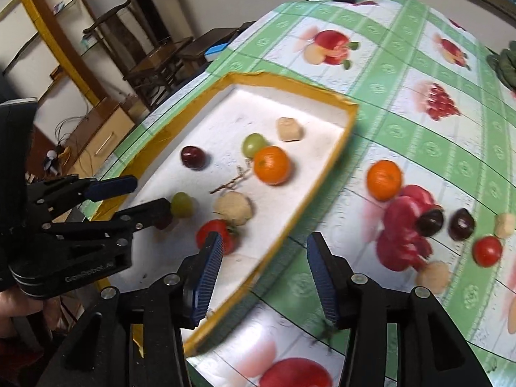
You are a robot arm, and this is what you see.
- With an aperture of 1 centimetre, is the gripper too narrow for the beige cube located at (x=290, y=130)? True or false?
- true
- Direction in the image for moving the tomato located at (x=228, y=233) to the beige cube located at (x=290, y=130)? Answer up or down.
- up
